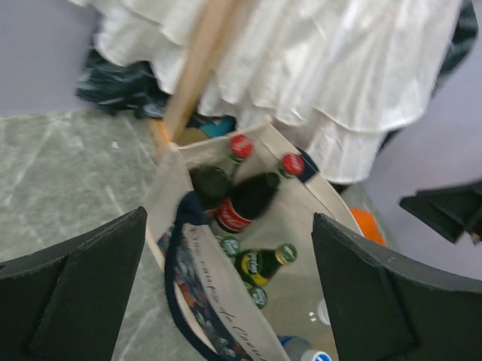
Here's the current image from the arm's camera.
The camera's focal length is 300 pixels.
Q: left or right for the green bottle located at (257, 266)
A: Right.
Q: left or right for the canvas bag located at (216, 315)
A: Left.
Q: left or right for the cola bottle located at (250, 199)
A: Right.
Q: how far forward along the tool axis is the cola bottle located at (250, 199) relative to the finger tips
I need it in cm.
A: 15.0cm.
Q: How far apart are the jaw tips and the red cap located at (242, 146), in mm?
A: 171mm.
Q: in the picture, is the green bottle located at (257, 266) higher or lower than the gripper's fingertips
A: Lower.
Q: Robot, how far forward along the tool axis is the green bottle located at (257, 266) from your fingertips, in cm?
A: 9.9cm.
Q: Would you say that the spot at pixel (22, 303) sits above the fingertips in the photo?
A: No.
